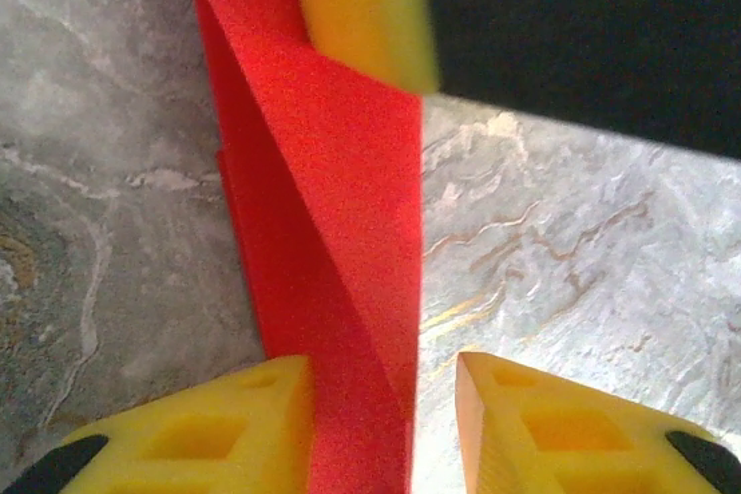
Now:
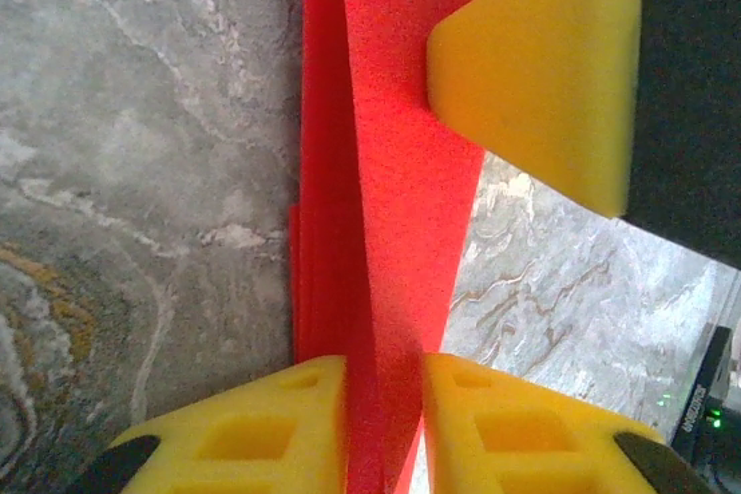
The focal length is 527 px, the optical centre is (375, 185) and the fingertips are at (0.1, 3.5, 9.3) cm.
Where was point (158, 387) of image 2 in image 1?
[106, 314]
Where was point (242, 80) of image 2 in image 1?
[152, 40]
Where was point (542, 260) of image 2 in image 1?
[548, 202]
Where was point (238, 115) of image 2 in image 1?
[152, 71]
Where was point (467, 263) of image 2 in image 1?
[446, 204]
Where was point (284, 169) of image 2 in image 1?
[209, 117]
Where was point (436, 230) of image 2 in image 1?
[380, 184]
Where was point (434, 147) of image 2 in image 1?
[347, 95]
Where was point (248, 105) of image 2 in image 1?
[161, 61]
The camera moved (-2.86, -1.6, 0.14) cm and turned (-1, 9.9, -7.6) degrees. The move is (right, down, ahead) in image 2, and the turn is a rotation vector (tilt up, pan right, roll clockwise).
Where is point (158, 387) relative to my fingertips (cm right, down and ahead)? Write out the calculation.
In image 1: (106, 314)
Lens distortion: small
Without the rotation = (106, 314) rotated by (1, -9.9, 7.6) degrees = (-36, 272)
Parallax in x = -36 − 158 = -194 px
Pixels from centre = -36 − 375 = -411 px
Depth = (focal length × move right − pixels from centre × move ahead) / parallax = (527 × (-2.86) − (-411) × 0.14) / (-194) = (-1507.22 − (-57.54)) / (-194) = -1449.68 / (-194) = 7.5 cm
Right of the camera = (x − centre x) × depth / focal length = (158 − 375) × 7.5 / 527 = -3.1 cm
Down from the camera = (y − centre y) × depth / focal length = (387 − 185) × 7.5 / 527 = 2.9 cm
From the fingertips = (right, down, depth) − fingertips = (-3.1, 2.9, 7.5) − (0.1, 3.5, 9.3) = (-3.2, -0.6, -1.8) cm
Between the fingers? maybe
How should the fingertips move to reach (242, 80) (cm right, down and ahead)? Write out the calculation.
In image 1: (152, 40)
Lens distortion: small
Without the rotation = (152, 40) rotated by (1, -9.9, 7.6) degrees = (58, -21)
Parallax in x = 58 − 242 = -184 px
Pixels from centre = 58 − 375 = -317 px
Depth = (focal length × move right − pixels from centre × move ahead) / parallax = (527 × (-2.86) − (-317) × 0.14) / (-184) = (-1507.22 − (-44.38)) / (-184) = -1462.84 / (-184) = 8.0 cm
Right of the camera = (x − centre x) × depth / focal length = (242 − 375) × 8.0 / 527 = -2.0 cm
Down from the camera = (y − centre y) × depth / focal length = (80 − 185) × 8.0 / 527 = -1.6 cm
From the fingertips = (right, down, depth) − fingertips = (-2.0, -1.6, 8.0) − (0.1, 3.5, 9.3) = (-2.1, -5.1, -1.3) cm
Between the fingers? no
